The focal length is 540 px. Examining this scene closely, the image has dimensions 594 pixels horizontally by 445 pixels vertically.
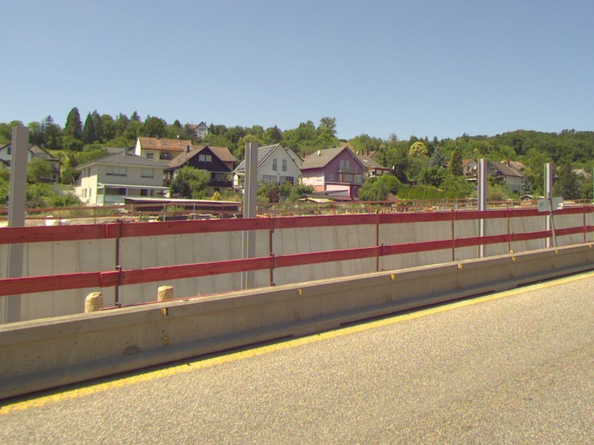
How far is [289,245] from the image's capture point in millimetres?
40743

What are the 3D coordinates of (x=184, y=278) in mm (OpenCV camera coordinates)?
(-7290, 3438, 35292)

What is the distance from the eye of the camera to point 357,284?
42.6 metres

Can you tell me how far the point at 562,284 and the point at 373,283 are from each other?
1385 inches

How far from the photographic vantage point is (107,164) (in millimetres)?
76893

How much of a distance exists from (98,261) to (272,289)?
12439 millimetres

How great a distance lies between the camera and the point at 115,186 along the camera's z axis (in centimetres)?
7368

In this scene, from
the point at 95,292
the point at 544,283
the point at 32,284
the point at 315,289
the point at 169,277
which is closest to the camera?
the point at 544,283

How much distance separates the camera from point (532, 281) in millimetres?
9005

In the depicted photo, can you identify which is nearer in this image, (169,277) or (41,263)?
(41,263)

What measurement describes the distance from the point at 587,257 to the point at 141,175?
7529 centimetres

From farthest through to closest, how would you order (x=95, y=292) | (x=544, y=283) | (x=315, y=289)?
(x=315, y=289) > (x=95, y=292) > (x=544, y=283)

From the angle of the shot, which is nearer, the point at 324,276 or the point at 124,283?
the point at 124,283

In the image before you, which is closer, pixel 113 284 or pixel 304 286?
pixel 113 284

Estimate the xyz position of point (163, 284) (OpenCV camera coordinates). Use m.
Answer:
(-8.38, 3.71, 34.35)

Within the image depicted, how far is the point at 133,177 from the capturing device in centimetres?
7891

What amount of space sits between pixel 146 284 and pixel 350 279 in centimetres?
1656

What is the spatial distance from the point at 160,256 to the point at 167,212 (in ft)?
8.90

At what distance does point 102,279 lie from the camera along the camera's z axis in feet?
105

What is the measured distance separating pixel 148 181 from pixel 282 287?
4662cm

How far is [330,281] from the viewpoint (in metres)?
42.6

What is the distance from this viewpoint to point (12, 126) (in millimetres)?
9433

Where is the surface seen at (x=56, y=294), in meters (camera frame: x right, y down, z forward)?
(-13.30, 3.82, 30.41)
